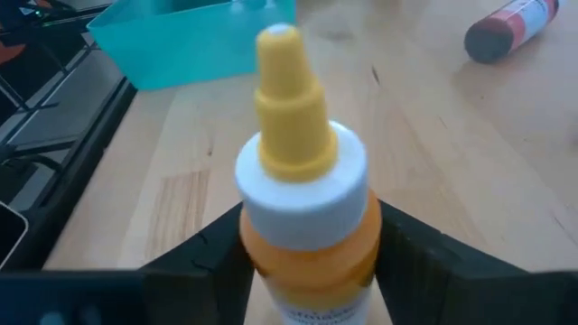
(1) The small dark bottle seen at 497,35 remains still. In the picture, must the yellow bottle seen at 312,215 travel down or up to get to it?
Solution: up
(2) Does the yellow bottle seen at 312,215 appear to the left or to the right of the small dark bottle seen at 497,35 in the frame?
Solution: left
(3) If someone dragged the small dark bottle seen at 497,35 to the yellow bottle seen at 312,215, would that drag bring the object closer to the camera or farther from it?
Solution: closer
